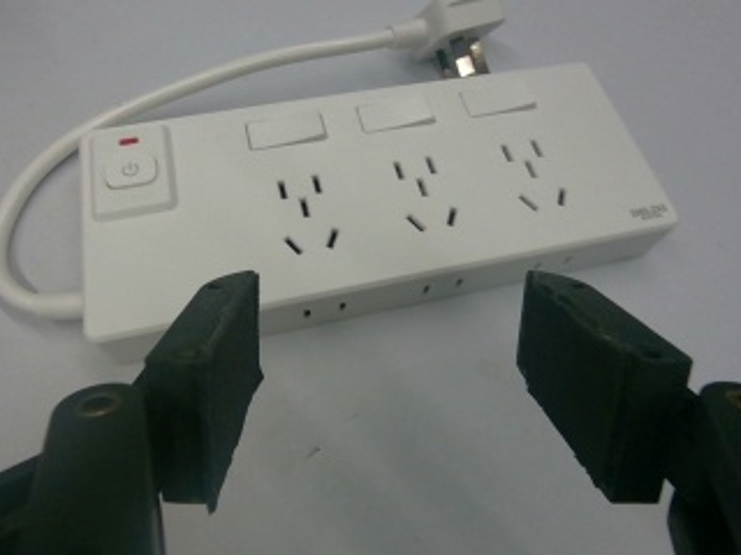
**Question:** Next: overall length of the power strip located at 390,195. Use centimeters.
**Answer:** I'd guess 21.0 cm.

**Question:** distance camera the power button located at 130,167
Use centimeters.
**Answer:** The power button located at 130,167 sits about 18.0 cm away.

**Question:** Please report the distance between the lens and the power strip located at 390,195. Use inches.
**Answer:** 7.2 in.

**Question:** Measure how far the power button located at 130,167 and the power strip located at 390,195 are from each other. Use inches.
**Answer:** Around 3.7 in, point to point.

